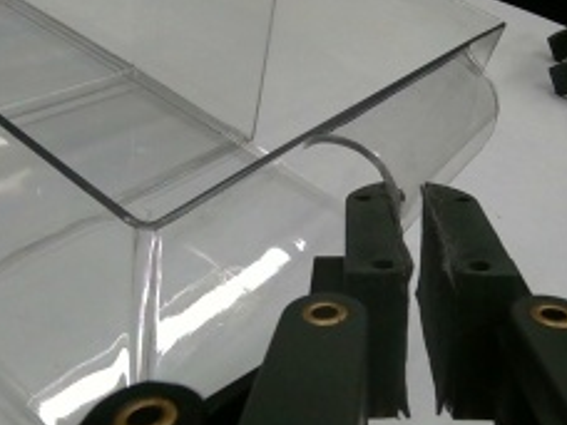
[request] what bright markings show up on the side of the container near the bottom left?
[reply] there are shiny white streaks of reflected light on it.
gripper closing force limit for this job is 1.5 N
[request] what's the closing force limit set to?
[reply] it's set to 1.5 N
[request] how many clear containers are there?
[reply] there's just one clear container.
[request] Estimate the distance from the camera to pixel (172, 118). (in cm) Reply in plain English.
[reply] From the viewpoint of this photo, pixel (172, 118) is 27.4 centimeters away.
[request] Kindly provide the distance between the box at (135, 113) and pixel (448, 423). (in cm) Reply in plain English.
[reply] The distance of the box at (135, 113) from pixel (448, 423) is about 19.9 centimeters.
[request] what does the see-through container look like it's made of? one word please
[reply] plastic
[request] How much more remote from the camera is the box at (135, 113) than pixel (448, 423) (cm)? Reply in plain English.
[reply] Relative to pixel (448, 423), the box at (135, 113) is further back by 10.6 centimeters.
